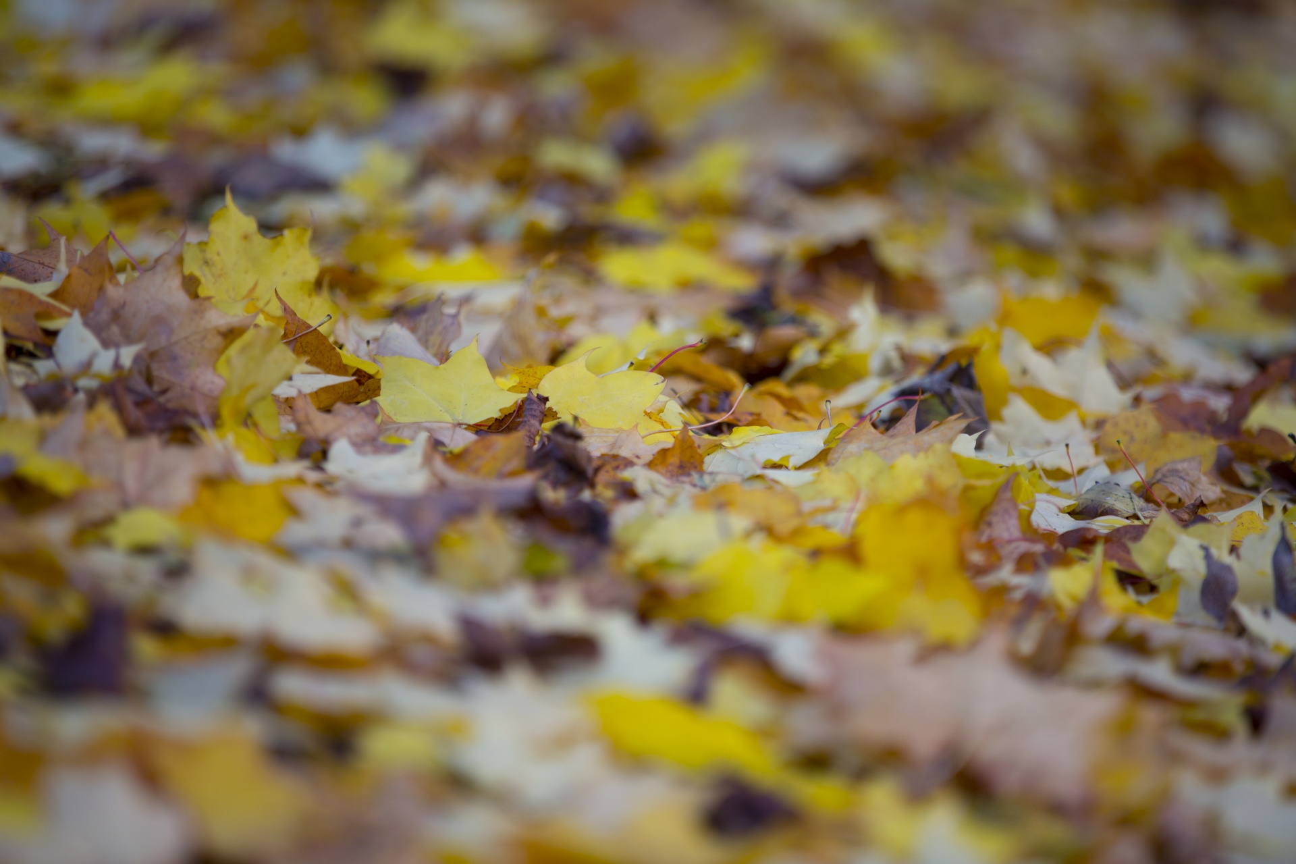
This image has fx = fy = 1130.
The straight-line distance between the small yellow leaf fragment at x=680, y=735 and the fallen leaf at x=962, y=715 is 0.119 m.
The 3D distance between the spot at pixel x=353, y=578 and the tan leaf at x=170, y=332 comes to 0.207 m.
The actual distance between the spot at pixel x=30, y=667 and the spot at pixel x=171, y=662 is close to 0.053 m.
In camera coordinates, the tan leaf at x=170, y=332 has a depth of 0.618 m.
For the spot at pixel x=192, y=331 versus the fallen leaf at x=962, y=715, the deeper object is the spot at pixel x=192, y=331.
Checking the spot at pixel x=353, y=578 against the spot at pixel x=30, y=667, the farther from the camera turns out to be the spot at pixel x=353, y=578.
